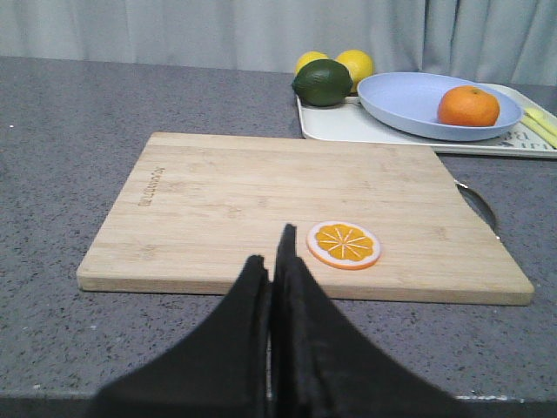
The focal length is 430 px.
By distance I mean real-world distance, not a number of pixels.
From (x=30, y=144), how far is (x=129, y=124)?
0.375 feet

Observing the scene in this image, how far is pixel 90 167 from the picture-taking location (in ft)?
1.496

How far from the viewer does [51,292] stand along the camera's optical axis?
304 mm

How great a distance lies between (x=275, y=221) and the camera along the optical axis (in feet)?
1.194

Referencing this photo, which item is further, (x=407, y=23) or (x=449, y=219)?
(x=407, y=23)

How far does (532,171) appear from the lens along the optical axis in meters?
0.507

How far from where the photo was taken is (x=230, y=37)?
2.493 feet

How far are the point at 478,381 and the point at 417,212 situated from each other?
0.160 metres

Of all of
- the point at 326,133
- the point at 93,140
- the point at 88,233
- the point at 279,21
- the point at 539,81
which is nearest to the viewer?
the point at 88,233

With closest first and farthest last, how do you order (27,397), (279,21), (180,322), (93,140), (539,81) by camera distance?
1. (27,397)
2. (180,322)
3. (93,140)
4. (279,21)
5. (539,81)

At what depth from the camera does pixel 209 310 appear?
0.298 meters

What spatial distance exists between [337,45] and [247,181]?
0.454 metres

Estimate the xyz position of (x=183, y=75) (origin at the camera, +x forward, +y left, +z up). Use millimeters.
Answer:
(744, 167, 199)

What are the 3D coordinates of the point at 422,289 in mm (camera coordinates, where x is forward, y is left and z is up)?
(309, -103, -72)

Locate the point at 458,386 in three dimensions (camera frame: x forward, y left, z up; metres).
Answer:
(0.260, -0.108, -0.118)

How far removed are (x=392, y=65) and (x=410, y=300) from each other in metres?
0.590

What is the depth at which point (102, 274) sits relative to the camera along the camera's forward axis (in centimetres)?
29.9

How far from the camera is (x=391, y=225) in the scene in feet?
1.212

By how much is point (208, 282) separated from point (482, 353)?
0.620 feet

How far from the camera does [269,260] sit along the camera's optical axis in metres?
0.321

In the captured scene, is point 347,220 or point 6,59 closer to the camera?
point 347,220

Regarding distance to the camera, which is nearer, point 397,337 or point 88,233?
point 397,337

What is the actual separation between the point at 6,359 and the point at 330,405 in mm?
271
